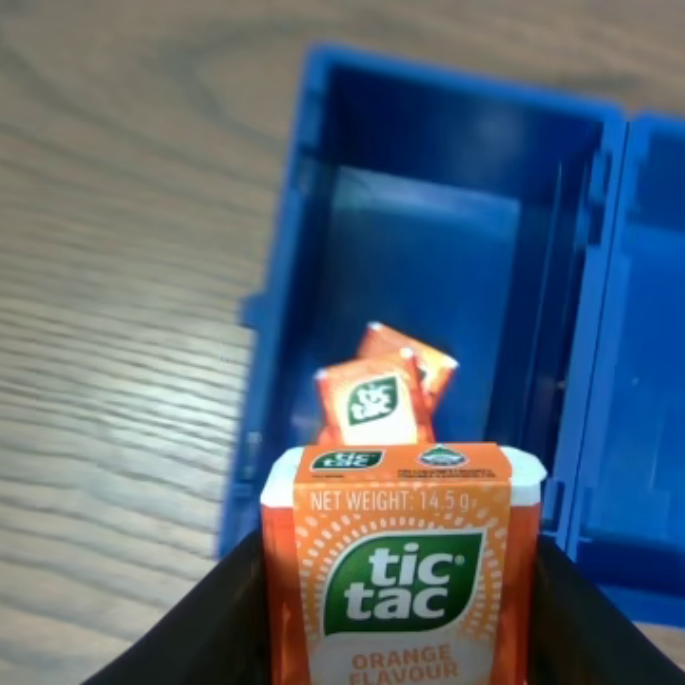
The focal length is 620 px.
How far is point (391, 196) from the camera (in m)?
0.264
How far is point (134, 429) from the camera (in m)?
0.254
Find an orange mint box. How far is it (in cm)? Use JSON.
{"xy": [398, 522], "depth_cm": 7.6}
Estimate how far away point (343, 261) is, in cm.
26.1
